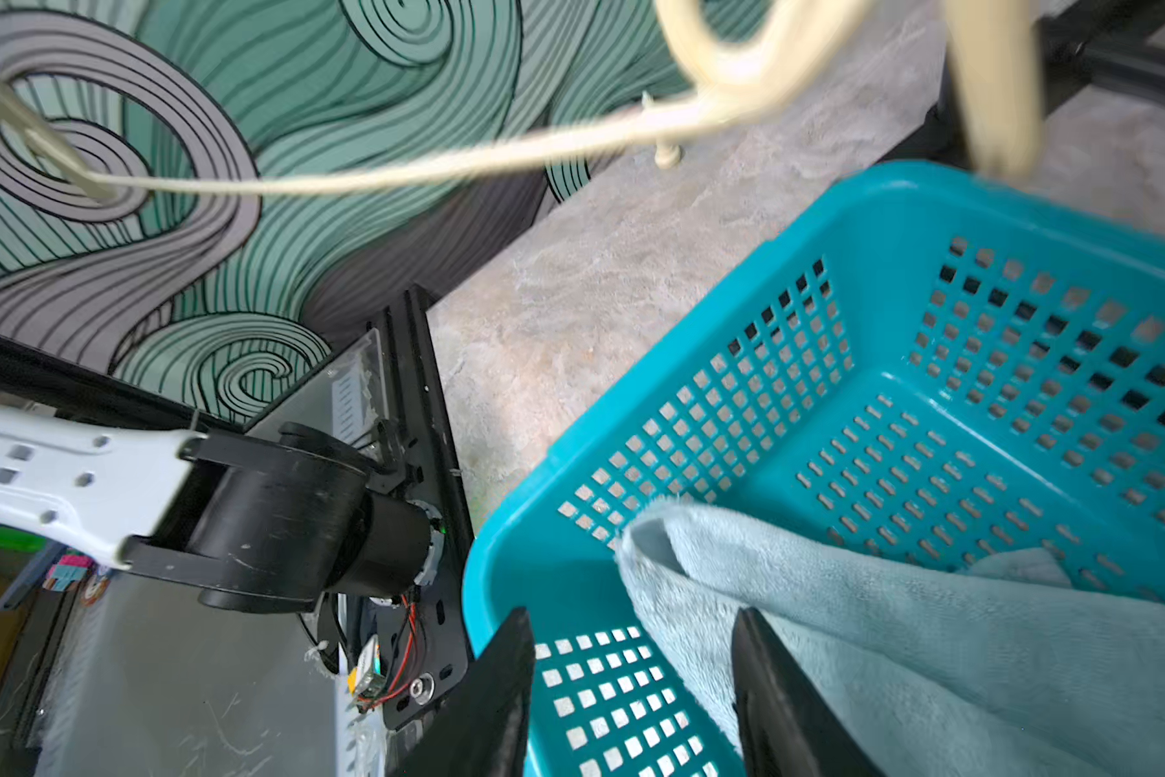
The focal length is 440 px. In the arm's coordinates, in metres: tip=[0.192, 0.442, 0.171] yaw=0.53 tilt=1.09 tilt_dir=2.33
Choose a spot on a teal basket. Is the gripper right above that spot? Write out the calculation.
Teal basket: pixel (949, 384)
Spot straight below the gripper: (754, 666)
Gap right in the image ≈ 0.119 m
Gap up in the image ≈ 0.116 m
Image right, in the arm's axes = (cos(yaw), sin(yaw)) = (cos(0.53), sin(0.53)) = (0.863, 0.506)
Image up, in the arm's axes = (-sin(yaw), cos(yaw)) = (-0.506, 0.863)
Move = gap right × image right + gap up × image up = 0.119 × (0.863, 0.506) + 0.116 × (-0.506, 0.863) = (0.044, 0.160) m
Target = tip + move = (0.192, 0.442) + (0.044, 0.160) = (0.236, 0.602) m
Distance to move = √(0.044² + 0.160²) = 0.166 m
Lined up (within 0.02 m)? 0.166 ≥ 0.02, so no
